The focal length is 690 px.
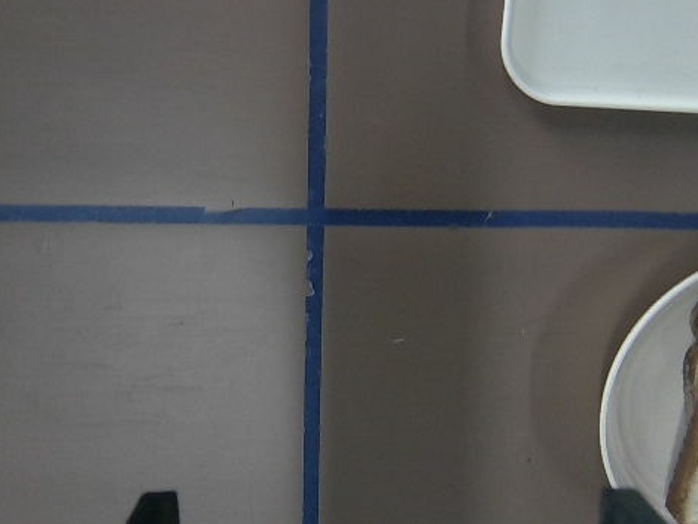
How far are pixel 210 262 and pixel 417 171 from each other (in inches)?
5.15

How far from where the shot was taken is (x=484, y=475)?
438mm

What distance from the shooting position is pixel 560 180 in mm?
401

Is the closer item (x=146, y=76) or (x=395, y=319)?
(x=146, y=76)

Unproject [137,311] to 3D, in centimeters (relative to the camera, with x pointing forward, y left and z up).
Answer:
(40.5, 12.5, -2.9)

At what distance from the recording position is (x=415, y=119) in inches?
15.34

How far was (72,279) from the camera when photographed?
399 millimetres

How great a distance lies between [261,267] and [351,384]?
9.1cm

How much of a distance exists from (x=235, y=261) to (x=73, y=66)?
139 mm

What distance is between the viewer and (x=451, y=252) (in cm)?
40.7

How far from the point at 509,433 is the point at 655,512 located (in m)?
0.308

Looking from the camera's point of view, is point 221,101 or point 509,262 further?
point 509,262

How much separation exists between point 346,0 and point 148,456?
294mm

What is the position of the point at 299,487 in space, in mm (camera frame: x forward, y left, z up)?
(434, 31, -142)

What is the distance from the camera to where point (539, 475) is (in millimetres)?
440

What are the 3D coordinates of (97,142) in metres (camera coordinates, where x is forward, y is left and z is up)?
(0.384, 0.141, 0.067)

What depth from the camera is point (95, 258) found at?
1.302ft

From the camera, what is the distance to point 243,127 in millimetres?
386

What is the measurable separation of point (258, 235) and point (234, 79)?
88 millimetres

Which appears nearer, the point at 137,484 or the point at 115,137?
the point at 115,137

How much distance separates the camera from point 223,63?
0.378m
